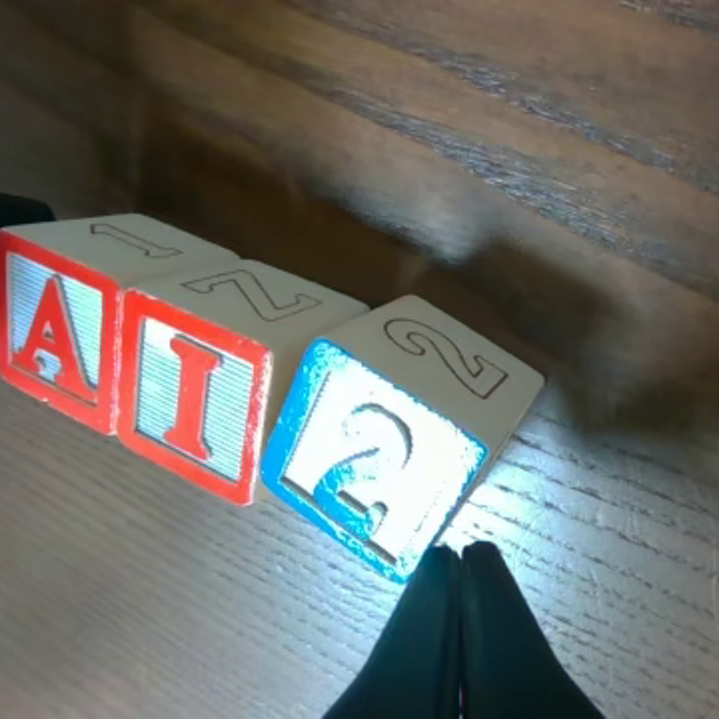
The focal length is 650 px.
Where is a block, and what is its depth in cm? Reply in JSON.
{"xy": [410, 396], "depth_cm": 8.6}
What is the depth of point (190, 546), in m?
0.16
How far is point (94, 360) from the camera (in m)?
0.11
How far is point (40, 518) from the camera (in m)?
0.18
